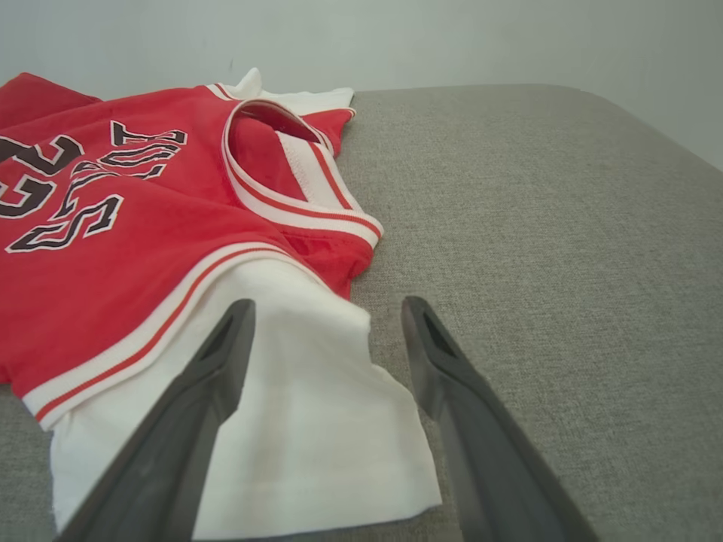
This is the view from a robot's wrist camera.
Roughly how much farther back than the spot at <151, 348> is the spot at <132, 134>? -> Looks like 13.2 cm.
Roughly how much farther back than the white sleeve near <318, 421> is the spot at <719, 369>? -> Looks like 2.3 cm.
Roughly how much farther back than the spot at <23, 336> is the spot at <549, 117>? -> Looks like 17.8 cm.
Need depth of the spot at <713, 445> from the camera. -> Estimated at 13.5 cm.
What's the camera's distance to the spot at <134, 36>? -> The spot at <134, 36> sits about 46.2 cm away.
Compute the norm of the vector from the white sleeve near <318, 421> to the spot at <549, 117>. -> The distance is about 31.9 cm.
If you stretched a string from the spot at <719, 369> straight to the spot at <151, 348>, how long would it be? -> I'd say 23.0 cm.
